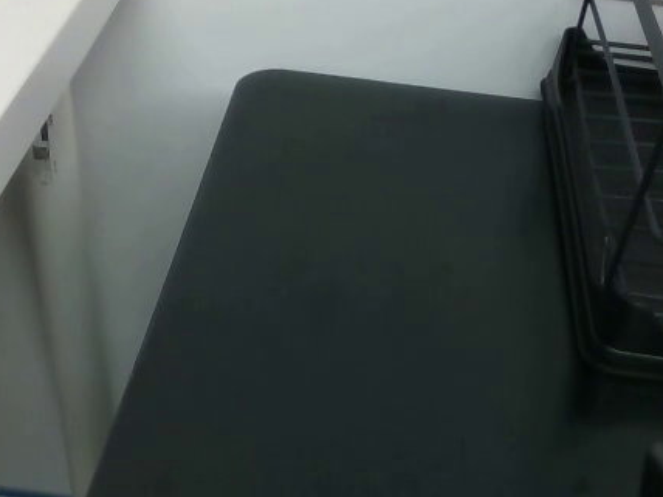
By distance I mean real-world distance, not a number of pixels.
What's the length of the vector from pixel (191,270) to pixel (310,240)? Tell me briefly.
Roughly 75 millimetres in a straight line.

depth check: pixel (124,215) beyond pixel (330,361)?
Yep

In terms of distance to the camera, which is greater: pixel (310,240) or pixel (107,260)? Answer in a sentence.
It would be pixel (107,260).

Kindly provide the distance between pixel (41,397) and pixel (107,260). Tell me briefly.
Looks like 204 millimetres.

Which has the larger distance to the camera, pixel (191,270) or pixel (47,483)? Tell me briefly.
Pixel (47,483), by depth.

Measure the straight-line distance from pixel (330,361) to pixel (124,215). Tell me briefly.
Estimated: 466 millimetres.

